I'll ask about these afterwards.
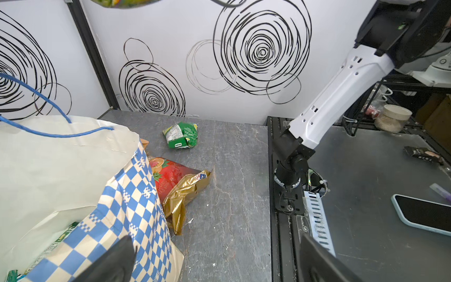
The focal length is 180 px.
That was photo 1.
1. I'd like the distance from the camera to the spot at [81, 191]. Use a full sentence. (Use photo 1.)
The camera sees the spot at [81, 191] at a depth of 32.5 centimeters.
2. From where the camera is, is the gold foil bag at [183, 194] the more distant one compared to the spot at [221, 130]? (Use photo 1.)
No
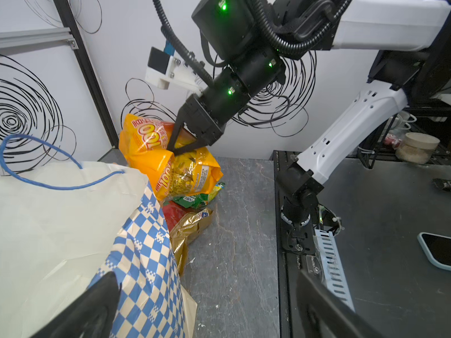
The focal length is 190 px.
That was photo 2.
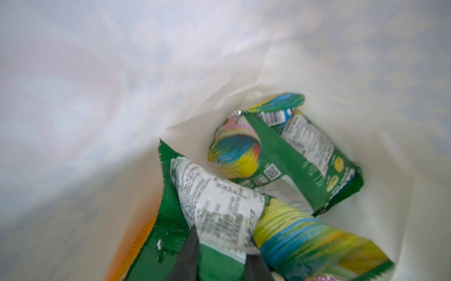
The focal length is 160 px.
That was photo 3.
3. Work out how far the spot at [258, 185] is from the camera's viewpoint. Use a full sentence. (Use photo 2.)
The image puts the spot at [258, 185] at a depth of 62.0 centimeters.
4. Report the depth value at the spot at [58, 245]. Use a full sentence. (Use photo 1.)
In camera coordinates, the spot at [58, 245] has a depth of 12.7 centimeters.
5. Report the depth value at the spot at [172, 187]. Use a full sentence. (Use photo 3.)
Looking through the camera, the spot at [172, 187] is about 9.4 centimeters away.
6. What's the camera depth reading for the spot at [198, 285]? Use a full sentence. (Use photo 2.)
The spot at [198, 285] has a depth from the camera of 38.5 centimeters.
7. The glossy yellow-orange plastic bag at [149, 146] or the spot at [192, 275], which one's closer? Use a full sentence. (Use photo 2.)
In the depth comparison of the spot at [192, 275] and the glossy yellow-orange plastic bag at [149, 146], the closer one is the glossy yellow-orange plastic bag at [149, 146].
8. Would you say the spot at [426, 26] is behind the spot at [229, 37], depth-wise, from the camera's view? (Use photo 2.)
Yes
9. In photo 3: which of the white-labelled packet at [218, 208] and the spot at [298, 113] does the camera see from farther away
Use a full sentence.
Checking the white-labelled packet at [218, 208] against the spot at [298, 113], the farther from the camera turns out to be the spot at [298, 113].
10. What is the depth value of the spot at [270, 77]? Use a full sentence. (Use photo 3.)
The z-distance from the camera to the spot at [270, 77] is 16.1 centimeters.
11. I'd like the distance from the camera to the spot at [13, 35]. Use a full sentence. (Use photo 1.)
The spot at [13, 35] appears at a camera distance of 46.7 centimeters.
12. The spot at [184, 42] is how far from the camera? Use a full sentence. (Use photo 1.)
The image puts the spot at [184, 42] at a depth of 63.2 centimeters.
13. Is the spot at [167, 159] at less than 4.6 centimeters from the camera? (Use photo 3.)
No
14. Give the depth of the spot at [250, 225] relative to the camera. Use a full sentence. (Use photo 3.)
From the look of it, the spot at [250, 225] is 7.3 centimeters from the camera.
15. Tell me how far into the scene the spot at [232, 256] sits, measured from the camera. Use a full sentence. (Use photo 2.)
The image puts the spot at [232, 256] at a depth of 43.6 centimeters.
